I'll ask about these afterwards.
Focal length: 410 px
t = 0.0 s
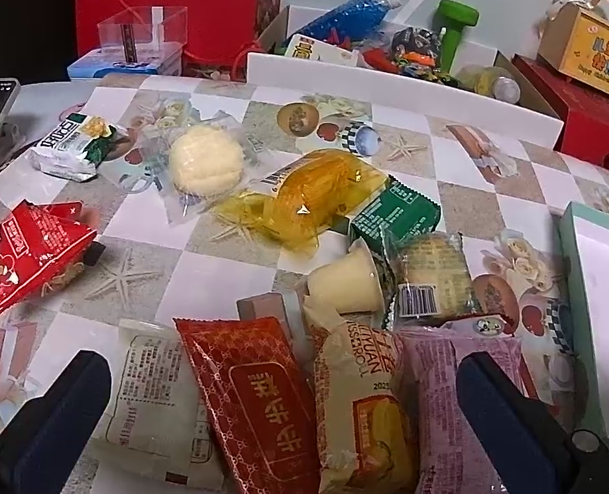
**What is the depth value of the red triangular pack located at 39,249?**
0.187 meters

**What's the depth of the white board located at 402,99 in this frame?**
0.445 meters

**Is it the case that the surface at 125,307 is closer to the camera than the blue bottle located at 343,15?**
Yes

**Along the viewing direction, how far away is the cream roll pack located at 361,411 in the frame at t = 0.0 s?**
0.158 meters

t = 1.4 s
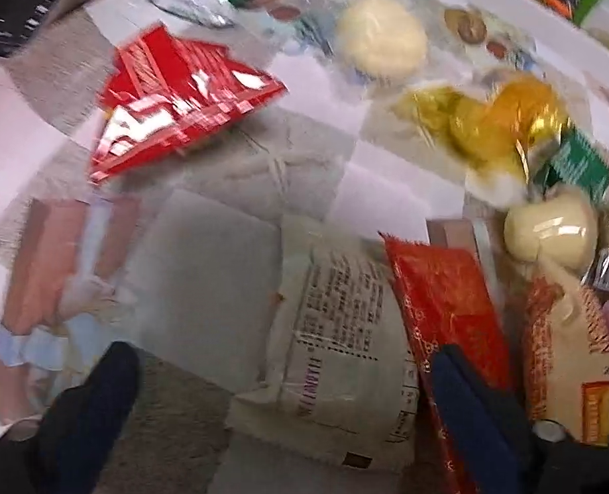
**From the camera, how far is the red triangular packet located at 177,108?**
0.131 meters

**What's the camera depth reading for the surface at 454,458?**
0.110 meters

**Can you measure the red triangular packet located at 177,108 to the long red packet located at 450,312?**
0.120 meters

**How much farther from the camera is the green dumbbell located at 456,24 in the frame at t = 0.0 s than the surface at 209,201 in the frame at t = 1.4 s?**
0.432 meters

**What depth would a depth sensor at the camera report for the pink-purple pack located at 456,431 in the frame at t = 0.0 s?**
0.142 meters

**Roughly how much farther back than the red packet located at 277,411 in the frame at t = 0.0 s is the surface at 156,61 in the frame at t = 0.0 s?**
0.302 meters

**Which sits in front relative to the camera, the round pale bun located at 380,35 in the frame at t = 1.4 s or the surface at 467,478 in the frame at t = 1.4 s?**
The surface at 467,478 in the frame at t = 1.4 s

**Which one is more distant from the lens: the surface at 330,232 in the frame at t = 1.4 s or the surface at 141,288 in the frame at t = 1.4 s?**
The surface at 330,232 in the frame at t = 1.4 s

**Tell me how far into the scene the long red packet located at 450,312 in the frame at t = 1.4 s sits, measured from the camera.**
0.137 meters

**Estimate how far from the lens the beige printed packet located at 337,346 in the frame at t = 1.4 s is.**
0.127 meters

